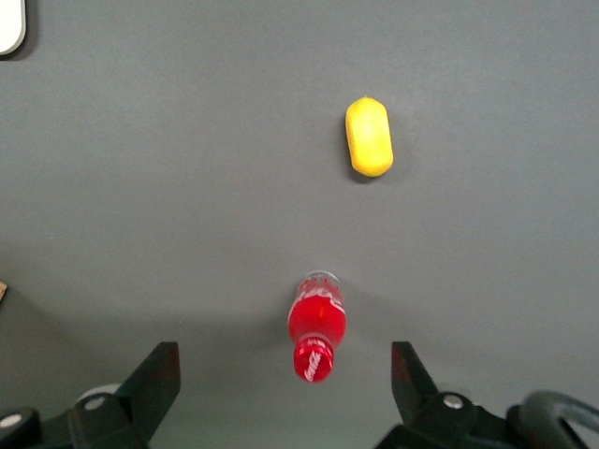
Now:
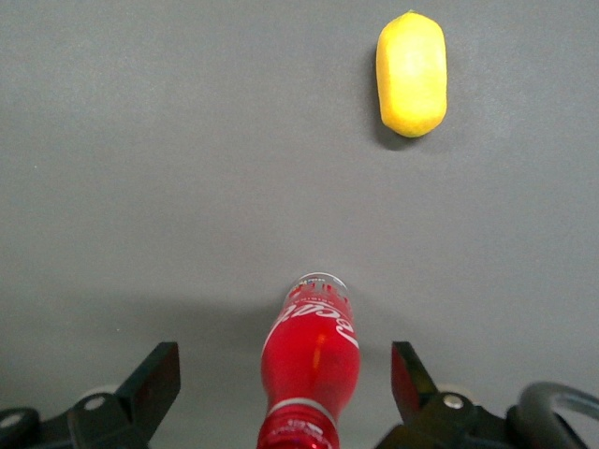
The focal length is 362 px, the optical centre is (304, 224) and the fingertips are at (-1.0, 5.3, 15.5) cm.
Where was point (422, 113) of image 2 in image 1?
[377, 162]
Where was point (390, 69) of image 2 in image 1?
[354, 135]
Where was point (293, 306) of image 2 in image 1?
[303, 292]
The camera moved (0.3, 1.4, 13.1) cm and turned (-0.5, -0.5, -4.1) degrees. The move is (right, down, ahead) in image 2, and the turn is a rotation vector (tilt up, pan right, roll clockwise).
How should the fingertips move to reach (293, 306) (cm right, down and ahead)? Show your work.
In image 1: (303, 292)
Lens distortion: small
With the camera's turn undone = (303, 292) rotated by (0.5, 0.5, 4.1) degrees = (301, 289)
Shift in y = 289 - 306 = -17 px
Pixels from centre = 289 - 224 = 65 px
Depth = (focal length * move down - pixels from centre * move ahead) / shift = (362 * 1.4 - 65 * 13.1) / (-17) = (506.8 - 851.5) / (-17) = -344.7 / (-17) = 20.3 cm
Right of the camera = (x - centre x) * depth / focal length = (293 - 304) * 20.3 / 362 = -0.6 cm
Down from the camera = (y - centre y) * depth / focal length = (306 - 224) * 20.3 / 362 = 4.6 cm
Offset = (right, down, depth) - fingertips = (-0.6, 4.6, 20.3) - (-1.0, 5.3, 15.5) = (0.4, -0.7, 4.8) cm
If I closed now, would that point be between the fingertips? no
